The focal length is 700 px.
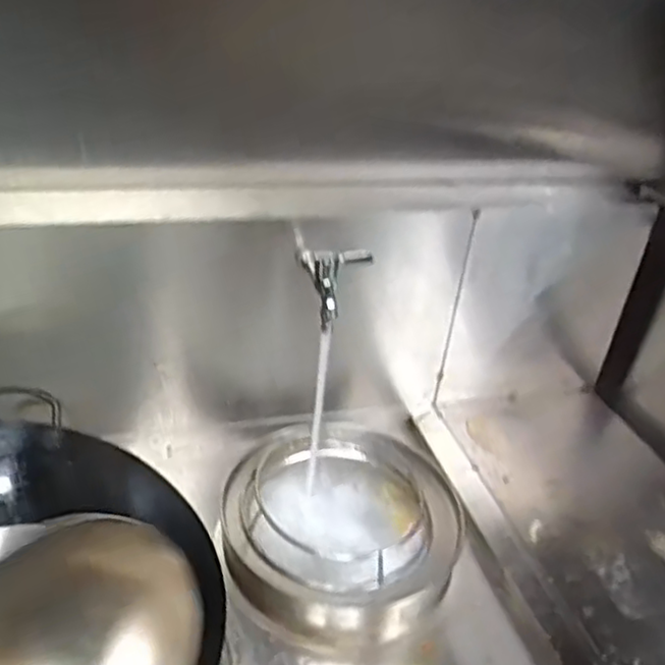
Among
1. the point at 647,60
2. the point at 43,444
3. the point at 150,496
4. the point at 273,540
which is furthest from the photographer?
the point at 647,60

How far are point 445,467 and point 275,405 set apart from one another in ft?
0.95

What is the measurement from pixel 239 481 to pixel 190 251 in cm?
39.3

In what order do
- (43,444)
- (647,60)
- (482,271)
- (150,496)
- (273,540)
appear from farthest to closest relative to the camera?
(647,60) > (482,271) > (273,540) > (43,444) > (150,496)

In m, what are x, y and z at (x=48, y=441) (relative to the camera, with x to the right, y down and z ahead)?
(-0.329, 0.126, 0.802)

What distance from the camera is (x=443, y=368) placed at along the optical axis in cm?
114.9

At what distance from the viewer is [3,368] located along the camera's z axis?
112.7 centimetres

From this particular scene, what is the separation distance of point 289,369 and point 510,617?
1.586ft

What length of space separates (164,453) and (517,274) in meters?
0.61

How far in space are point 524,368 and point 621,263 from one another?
240 millimetres

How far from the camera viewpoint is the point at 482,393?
3.901 ft

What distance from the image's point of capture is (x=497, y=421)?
113.8cm

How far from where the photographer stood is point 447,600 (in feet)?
2.95

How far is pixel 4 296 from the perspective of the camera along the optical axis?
1.12m

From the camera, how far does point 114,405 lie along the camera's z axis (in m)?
1.16

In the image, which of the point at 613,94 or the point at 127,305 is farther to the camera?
the point at 613,94

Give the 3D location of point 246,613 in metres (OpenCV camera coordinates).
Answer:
(-0.101, 0.332, 0.828)

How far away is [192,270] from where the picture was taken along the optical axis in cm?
112.9

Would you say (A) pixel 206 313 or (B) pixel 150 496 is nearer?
(B) pixel 150 496

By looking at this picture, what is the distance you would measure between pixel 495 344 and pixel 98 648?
0.92m

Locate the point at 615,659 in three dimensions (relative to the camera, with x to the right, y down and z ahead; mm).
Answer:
(316, 366, 803)

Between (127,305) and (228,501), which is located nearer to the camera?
(228,501)

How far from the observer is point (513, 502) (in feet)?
3.28
